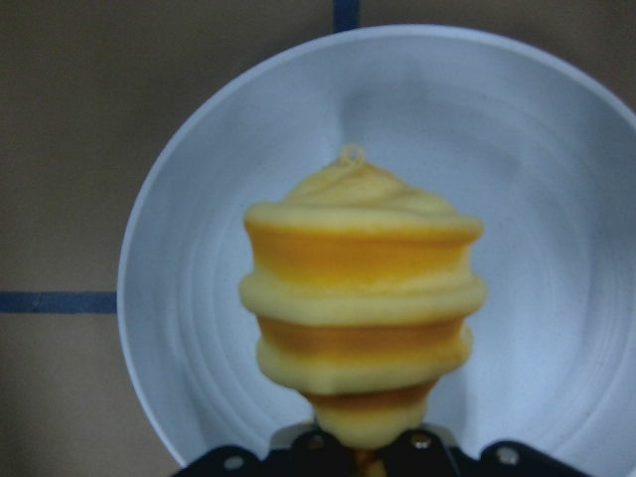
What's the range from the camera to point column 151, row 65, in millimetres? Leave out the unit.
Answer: 171
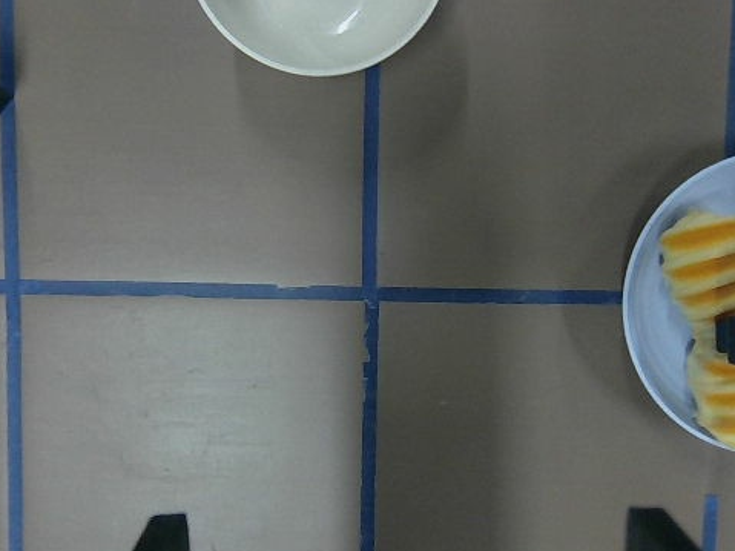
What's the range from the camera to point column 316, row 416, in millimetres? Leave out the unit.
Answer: 486
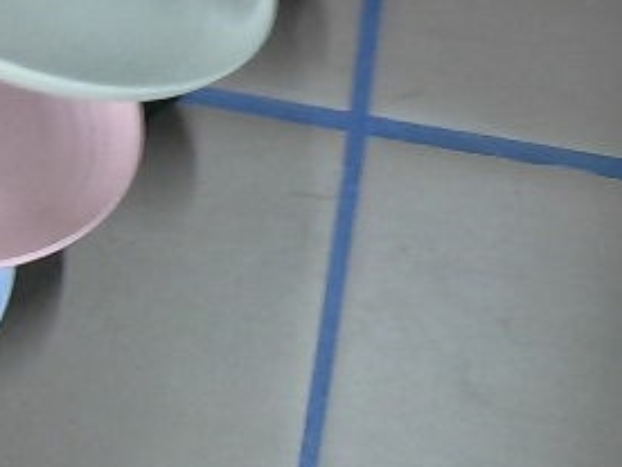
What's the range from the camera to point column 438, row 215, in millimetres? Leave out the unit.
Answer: 513
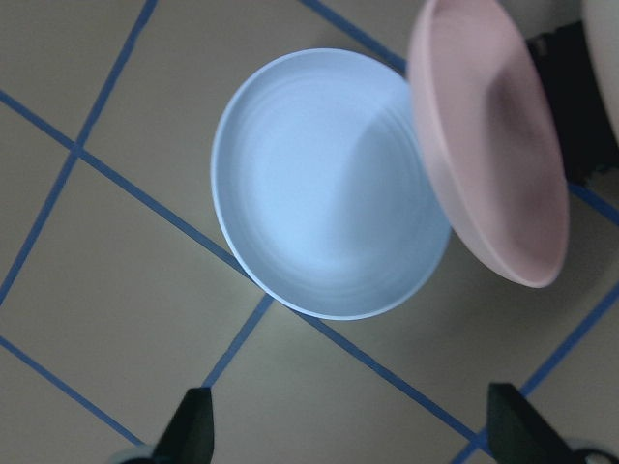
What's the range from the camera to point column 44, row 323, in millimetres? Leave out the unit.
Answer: 471
